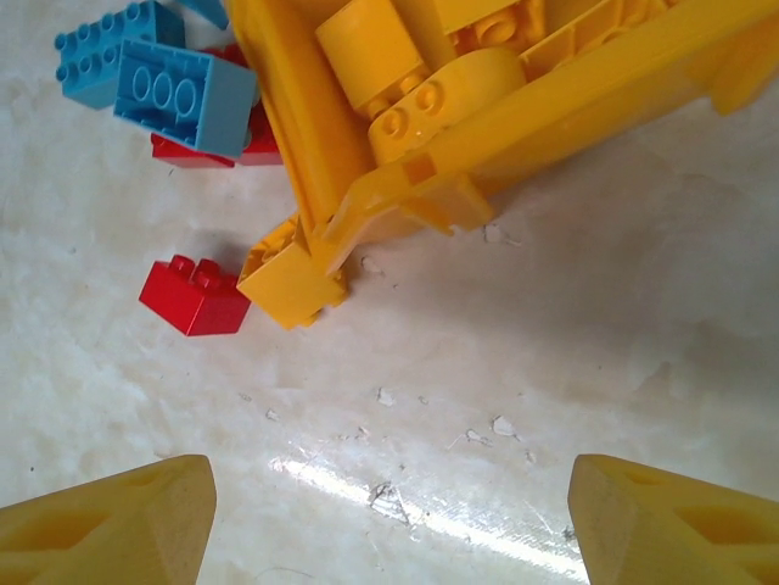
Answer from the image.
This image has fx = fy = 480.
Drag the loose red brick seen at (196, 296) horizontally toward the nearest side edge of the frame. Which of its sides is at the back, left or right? Right
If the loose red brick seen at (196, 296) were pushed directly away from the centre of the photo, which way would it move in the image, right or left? Left
